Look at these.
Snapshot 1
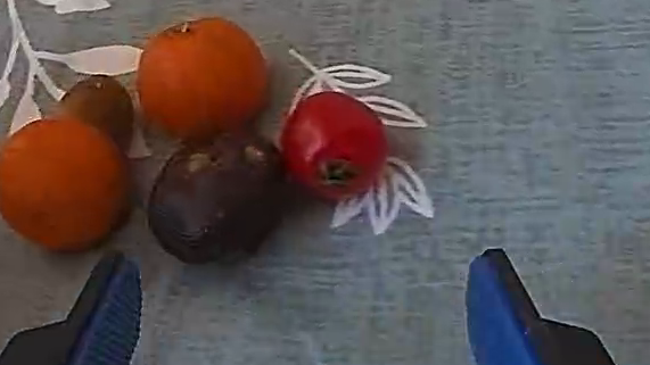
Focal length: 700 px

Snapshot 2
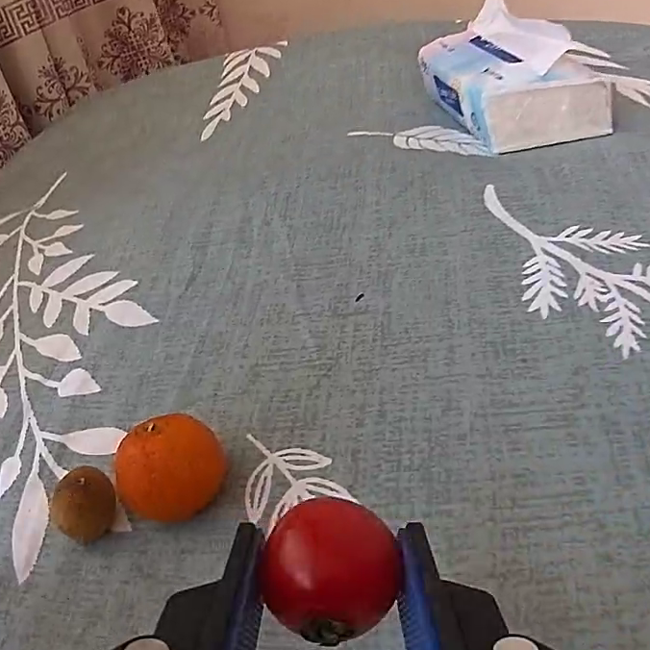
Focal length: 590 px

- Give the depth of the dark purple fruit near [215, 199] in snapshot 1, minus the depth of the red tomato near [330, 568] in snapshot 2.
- 6.4 centimeters
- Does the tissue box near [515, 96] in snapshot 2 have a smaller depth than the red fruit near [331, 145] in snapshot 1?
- no
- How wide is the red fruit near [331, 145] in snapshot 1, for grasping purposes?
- 3.0 centimeters
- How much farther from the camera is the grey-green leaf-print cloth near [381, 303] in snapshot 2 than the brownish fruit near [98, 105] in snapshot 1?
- 5.4 centimeters
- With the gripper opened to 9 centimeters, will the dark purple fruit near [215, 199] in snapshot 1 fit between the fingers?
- yes
